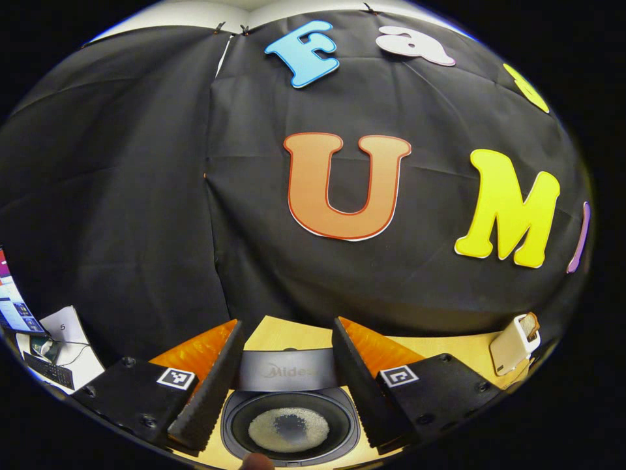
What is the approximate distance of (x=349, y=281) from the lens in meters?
0.505

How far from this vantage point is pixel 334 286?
521mm

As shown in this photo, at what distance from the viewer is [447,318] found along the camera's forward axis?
0.449 metres

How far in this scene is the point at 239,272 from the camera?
2.084 feet

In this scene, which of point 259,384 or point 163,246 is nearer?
point 259,384

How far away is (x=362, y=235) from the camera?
47.2cm

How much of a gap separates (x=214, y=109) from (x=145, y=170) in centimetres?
30.8

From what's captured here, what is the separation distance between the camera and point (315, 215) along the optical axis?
0.499 meters

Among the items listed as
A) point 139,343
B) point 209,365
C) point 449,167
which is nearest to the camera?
point 209,365

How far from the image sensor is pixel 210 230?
603 mm

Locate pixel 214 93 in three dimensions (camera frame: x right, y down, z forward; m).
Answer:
(-0.307, -0.541, 0.469)

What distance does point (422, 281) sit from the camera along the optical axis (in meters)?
0.442

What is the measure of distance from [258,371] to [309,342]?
0.492 meters

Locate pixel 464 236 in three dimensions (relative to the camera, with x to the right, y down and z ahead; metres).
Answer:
(0.350, 0.003, 0.381)

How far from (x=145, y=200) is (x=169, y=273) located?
0.890 ft

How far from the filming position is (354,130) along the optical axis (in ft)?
1.393

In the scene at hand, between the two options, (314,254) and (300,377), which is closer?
(300,377)

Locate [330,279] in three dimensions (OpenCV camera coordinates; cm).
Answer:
(4.6, 12.8, 51.9)

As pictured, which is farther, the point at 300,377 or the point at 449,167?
the point at 449,167

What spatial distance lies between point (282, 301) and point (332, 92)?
70.5 centimetres

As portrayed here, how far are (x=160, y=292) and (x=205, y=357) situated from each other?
0.633 m

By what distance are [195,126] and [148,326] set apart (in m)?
0.804

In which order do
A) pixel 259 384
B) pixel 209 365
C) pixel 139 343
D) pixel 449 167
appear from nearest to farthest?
pixel 209 365 < pixel 259 384 < pixel 449 167 < pixel 139 343
